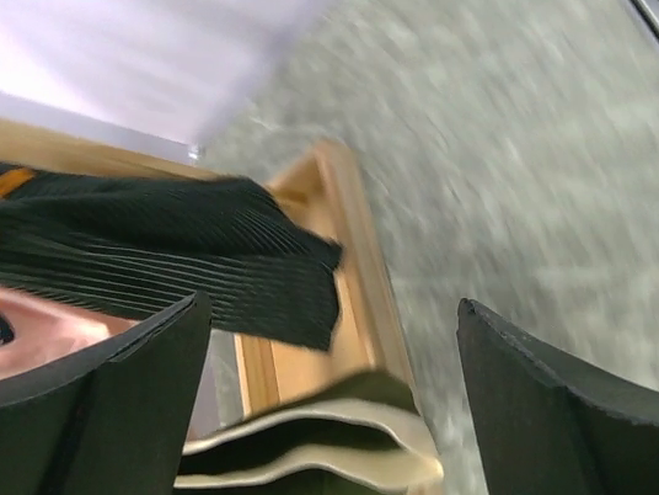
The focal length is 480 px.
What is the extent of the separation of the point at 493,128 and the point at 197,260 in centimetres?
30.9

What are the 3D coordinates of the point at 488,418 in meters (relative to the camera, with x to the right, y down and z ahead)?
(0.039, 0.042, 0.115)

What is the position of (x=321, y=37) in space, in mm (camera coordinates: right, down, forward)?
(-11, -297, 684)

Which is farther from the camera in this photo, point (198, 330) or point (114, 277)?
point (114, 277)

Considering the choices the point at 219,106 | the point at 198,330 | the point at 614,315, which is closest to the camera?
the point at 198,330

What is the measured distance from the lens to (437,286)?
48.3 cm

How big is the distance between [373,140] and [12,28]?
1.751 ft

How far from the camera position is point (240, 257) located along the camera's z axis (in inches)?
12.90

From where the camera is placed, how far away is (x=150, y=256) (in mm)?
297

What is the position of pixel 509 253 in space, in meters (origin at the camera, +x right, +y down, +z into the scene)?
(0.164, 0.005, 0.429)

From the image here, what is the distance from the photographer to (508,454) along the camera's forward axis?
0.330 ft

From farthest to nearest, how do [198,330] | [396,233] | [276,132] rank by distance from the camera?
[276,132]
[396,233]
[198,330]

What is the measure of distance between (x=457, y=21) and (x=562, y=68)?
14.2cm

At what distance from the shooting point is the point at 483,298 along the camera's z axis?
1.453 ft

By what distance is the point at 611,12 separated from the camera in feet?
1.276

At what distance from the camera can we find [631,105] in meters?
0.368

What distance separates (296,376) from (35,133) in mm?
392

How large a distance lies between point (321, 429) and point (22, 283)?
0.184 meters

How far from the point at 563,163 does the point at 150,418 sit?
0.396 meters

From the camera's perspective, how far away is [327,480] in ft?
0.982

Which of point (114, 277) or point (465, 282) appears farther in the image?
point (465, 282)

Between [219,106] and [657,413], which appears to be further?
[219,106]

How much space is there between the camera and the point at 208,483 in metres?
0.255
